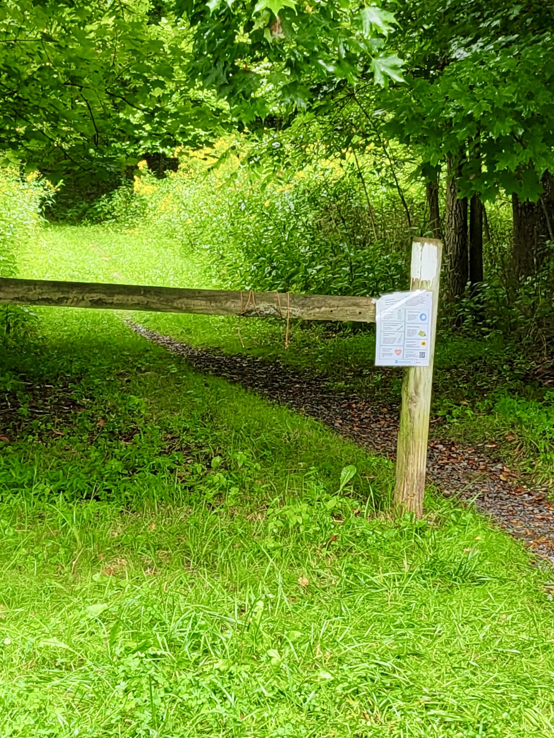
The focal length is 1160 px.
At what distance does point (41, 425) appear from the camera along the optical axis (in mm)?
7946

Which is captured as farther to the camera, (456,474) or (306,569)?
(456,474)

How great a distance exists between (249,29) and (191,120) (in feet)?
16.8

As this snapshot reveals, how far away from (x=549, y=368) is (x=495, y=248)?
4.69m

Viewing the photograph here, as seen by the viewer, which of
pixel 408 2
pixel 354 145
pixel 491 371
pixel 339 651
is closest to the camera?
pixel 339 651

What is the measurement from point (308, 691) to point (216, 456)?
318cm

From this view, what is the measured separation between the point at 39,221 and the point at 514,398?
14.3 metres

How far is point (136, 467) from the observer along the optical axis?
6998 mm

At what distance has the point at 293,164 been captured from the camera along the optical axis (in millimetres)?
14706

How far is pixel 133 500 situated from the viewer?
6271 millimetres

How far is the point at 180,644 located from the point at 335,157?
1109cm

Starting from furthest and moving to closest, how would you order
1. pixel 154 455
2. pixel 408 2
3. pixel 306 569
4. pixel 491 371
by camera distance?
pixel 491 371
pixel 408 2
pixel 154 455
pixel 306 569

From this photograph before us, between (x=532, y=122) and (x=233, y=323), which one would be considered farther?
(x=233, y=323)

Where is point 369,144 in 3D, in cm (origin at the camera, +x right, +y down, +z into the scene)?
(108, -258, 1345)

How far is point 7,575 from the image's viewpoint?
5120 mm

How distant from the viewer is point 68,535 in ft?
18.6

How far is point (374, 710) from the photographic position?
4022 mm

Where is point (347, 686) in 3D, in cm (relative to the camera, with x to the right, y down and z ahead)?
(26, 116, 416)

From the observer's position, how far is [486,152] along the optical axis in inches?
290

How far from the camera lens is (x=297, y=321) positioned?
1487 cm

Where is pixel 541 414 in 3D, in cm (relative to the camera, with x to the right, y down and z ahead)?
(200, 35, 867)

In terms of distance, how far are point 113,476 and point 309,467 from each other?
119 cm

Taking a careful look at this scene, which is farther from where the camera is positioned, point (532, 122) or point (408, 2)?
point (408, 2)
